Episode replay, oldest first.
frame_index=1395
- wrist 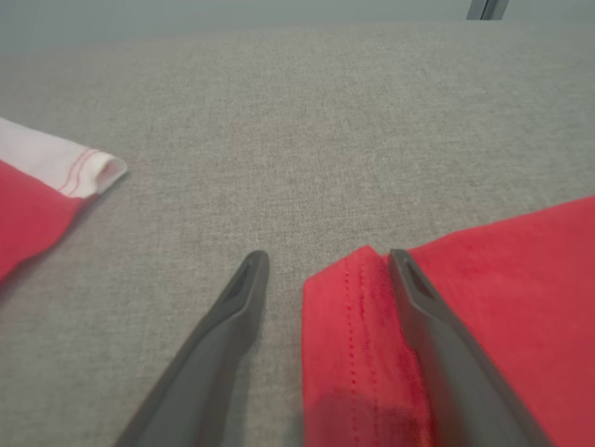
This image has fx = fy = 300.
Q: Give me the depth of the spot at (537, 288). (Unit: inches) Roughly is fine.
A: 3 inches
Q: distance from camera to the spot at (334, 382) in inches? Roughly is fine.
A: 3 inches
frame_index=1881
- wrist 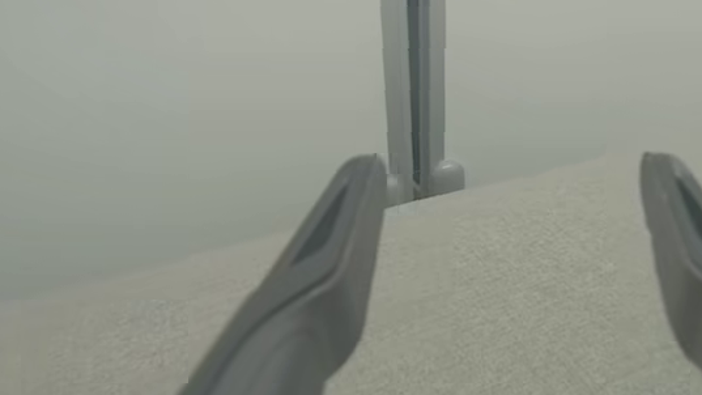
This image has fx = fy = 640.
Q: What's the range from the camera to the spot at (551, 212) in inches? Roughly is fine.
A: 15 inches
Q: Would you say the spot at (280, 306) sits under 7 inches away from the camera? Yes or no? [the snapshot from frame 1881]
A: Yes
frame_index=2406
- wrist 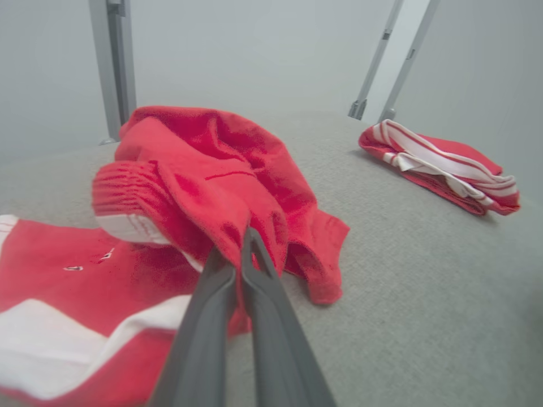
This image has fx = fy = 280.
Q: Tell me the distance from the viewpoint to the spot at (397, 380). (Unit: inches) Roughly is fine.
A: 6 inches
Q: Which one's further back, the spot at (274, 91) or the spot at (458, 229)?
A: The spot at (274, 91)
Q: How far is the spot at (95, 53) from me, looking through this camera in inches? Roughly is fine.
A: 19 inches
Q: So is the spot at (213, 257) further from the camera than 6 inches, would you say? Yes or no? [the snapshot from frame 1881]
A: Yes
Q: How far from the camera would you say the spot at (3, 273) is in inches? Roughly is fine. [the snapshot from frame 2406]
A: 6 inches
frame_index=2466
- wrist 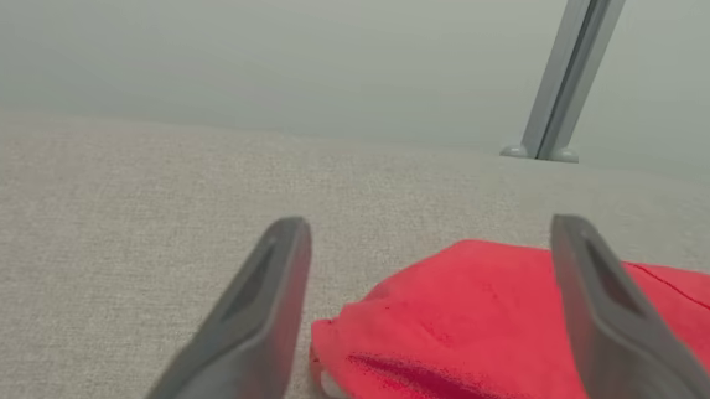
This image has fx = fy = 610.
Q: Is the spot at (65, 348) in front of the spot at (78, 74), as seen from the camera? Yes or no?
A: Yes
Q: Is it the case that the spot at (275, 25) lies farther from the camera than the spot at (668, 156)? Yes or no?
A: No
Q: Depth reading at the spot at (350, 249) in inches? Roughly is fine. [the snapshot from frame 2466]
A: 12 inches
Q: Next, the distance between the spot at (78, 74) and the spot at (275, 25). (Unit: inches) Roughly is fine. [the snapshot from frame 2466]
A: 8 inches
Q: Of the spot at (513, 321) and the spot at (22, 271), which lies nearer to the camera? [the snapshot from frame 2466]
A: The spot at (513, 321)
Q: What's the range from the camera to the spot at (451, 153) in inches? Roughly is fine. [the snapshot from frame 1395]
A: 5 inches
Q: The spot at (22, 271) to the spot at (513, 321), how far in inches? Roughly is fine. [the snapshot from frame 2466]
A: 8 inches
